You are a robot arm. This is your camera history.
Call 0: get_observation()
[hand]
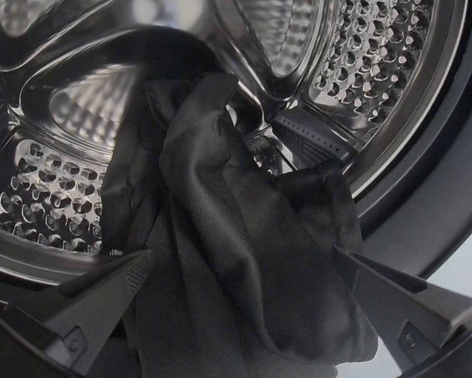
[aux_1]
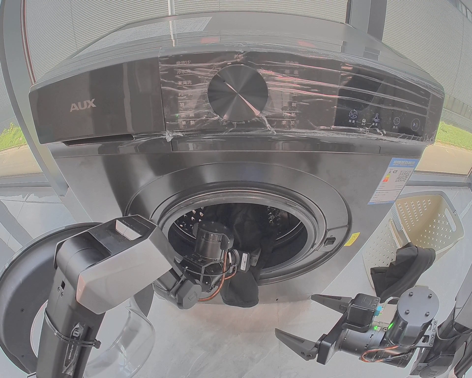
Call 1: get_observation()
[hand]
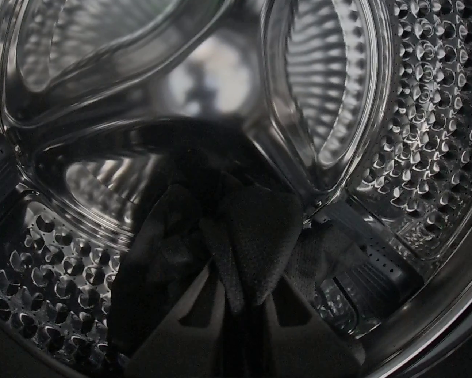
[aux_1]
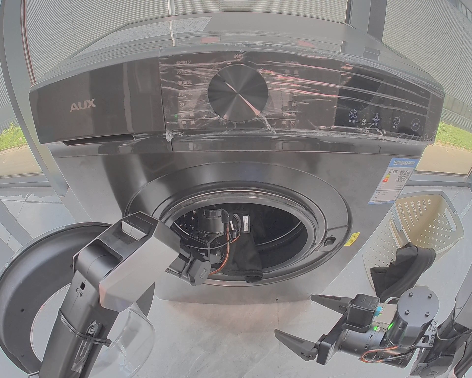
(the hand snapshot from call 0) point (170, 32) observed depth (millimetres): 162
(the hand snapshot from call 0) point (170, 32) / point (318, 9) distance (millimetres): 236
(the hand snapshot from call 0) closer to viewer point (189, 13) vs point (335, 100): point (189, 13)
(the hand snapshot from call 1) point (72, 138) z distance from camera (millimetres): 157
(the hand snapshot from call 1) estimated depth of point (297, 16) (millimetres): 138
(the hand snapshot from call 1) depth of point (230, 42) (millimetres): 129
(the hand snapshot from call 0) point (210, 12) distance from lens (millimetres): 159
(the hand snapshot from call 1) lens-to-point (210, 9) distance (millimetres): 111
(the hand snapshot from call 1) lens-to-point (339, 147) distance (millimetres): 263
